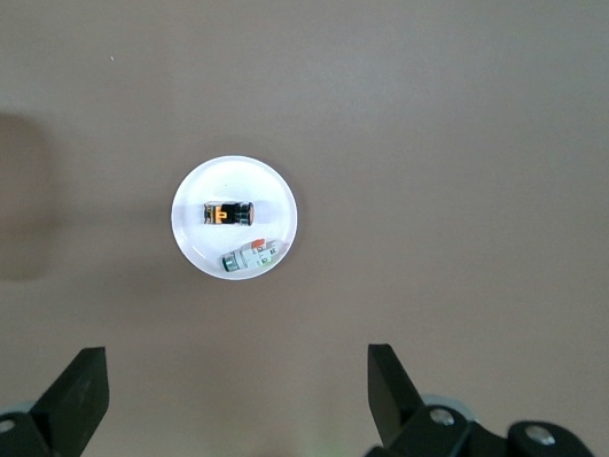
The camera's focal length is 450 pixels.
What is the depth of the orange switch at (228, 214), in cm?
68.4
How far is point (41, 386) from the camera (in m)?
0.710
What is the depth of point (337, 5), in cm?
62.4
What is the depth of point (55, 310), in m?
0.693
